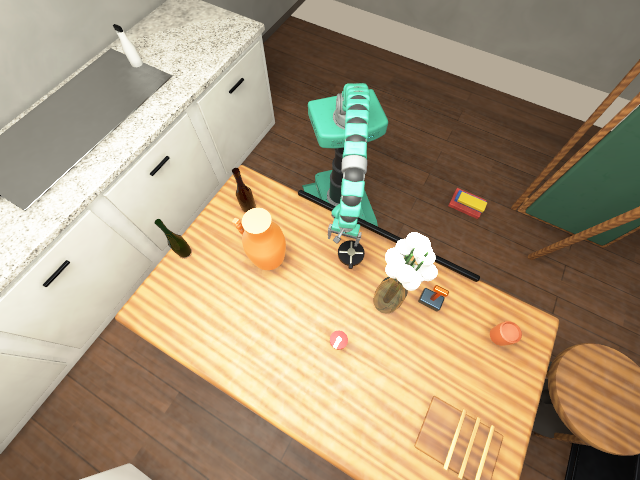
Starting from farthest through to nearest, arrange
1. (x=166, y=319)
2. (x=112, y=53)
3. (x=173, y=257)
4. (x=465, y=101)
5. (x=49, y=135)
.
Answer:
(x=465, y=101) → (x=112, y=53) → (x=49, y=135) → (x=173, y=257) → (x=166, y=319)

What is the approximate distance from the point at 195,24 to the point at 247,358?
2.219 metres

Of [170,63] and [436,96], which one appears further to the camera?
[436,96]

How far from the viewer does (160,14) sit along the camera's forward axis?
7.646 ft

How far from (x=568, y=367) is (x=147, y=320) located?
6.356 ft

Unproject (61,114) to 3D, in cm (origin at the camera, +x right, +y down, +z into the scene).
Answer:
(-146.5, -71.1, 190.6)

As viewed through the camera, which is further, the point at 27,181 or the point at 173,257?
the point at 27,181

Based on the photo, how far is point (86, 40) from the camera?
2057 millimetres

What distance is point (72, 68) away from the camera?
2058 millimetres

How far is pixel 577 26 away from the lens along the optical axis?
3010mm

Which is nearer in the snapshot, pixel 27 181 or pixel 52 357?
pixel 27 181

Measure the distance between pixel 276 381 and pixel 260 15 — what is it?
3480 mm

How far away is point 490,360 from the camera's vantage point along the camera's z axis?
54.39 inches

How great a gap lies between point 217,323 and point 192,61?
66.00 inches

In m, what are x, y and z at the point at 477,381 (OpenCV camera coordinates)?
(0.631, 0.567, 1.347)

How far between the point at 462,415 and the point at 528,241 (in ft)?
6.009

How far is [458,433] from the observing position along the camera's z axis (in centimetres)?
124.6

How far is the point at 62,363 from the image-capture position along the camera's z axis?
207.1 centimetres

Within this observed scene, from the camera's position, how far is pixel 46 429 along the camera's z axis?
2042 mm

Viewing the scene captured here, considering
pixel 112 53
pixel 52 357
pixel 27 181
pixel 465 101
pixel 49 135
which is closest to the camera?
pixel 27 181

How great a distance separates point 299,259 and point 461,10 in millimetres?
3350

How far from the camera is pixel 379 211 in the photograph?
8.897 ft

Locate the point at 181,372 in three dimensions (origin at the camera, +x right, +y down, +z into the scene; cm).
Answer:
(-90.0, 86.1, 218.4)
